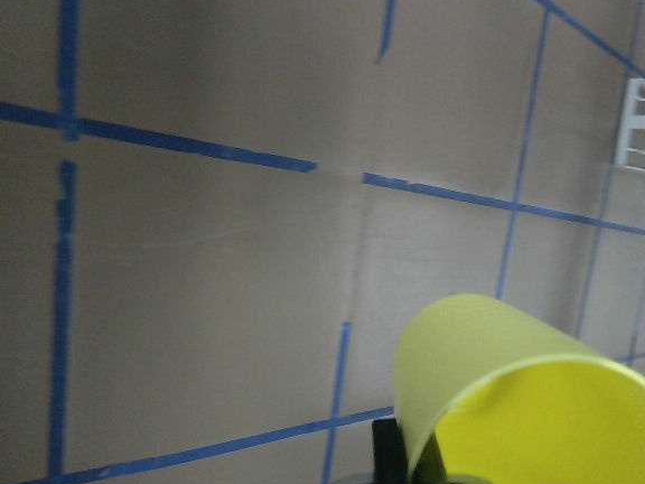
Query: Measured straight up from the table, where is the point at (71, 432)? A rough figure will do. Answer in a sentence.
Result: Relative to the table, the height of the point at (71, 432) is 0 cm.
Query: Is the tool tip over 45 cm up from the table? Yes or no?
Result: No.
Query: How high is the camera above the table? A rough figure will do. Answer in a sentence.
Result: The lens's height over the table is 36 cm.
